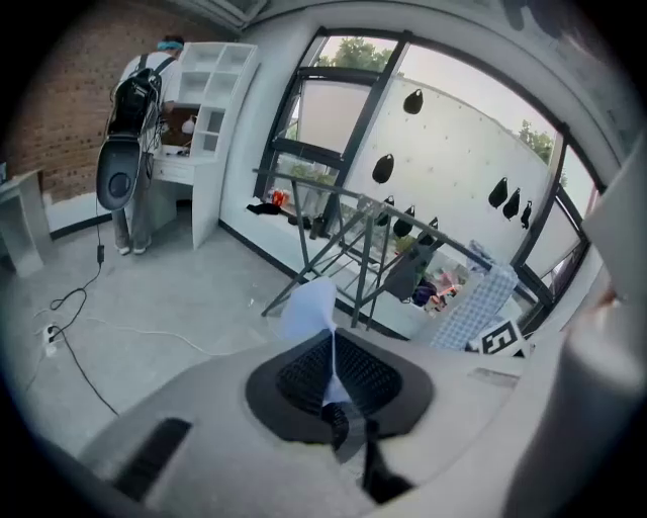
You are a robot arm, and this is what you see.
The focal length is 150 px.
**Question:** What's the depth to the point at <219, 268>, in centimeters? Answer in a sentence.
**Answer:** Looking through the camera, the point at <219, 268> is about 111cm away.

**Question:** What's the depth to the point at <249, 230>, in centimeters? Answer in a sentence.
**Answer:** Looking through the camera, the point at <249, 230> is about 141cm away.

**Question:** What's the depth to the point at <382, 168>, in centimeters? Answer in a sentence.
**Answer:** Looking through the camera, the point at <382, 168> is about 111cm away.

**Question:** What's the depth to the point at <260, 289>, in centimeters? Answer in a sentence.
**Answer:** Looking through the camera, the point at <260, 289> is about 112cm away.

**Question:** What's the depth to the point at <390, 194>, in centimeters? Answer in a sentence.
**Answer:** Looking through the camera, the point at <390, 194> is about 116cm away.

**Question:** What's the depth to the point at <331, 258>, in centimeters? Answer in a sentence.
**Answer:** Looking through the camera, the point at <331, 258> is about 117cm away.

